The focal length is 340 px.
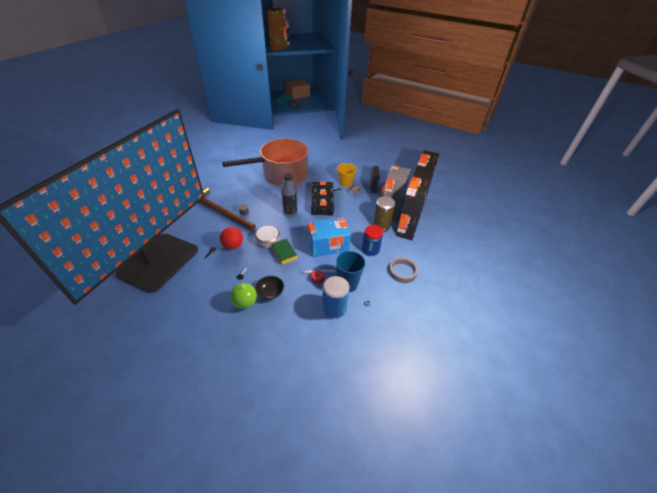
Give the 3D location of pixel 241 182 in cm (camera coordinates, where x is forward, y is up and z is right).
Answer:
(144.6, 27.4, -37.1)

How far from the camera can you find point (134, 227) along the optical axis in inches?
38.63

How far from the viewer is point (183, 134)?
40.66 inches

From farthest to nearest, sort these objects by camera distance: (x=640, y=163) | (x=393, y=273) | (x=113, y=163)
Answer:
1. (x=640, y=163)
2. (x=393, y=273)
3. (x=113, y=163)

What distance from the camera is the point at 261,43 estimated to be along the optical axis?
148.7 cm

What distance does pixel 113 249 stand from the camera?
0.94 m

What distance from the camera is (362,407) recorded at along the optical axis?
820mm

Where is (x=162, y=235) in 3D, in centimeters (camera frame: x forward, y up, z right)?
(119.4, 3.8, -58.5)

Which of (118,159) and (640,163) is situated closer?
(118,159)

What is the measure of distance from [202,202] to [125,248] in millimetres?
398

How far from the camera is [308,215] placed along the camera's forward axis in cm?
130.9

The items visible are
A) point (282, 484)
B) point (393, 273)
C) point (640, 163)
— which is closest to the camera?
point (282, 484)

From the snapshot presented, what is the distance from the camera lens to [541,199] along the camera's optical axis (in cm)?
142.2

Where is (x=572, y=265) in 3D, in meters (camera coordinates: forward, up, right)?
(1.165, -0.065, 0.840)

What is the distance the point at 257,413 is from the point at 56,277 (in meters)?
0.58

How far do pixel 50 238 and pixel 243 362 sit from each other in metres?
0.54

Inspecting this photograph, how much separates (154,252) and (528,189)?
1504 millimetres

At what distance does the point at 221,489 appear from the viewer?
2.292 feet

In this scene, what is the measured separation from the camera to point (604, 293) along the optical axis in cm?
108.5

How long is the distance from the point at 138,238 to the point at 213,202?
1.162 ft

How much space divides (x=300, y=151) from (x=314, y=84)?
0.87 metres
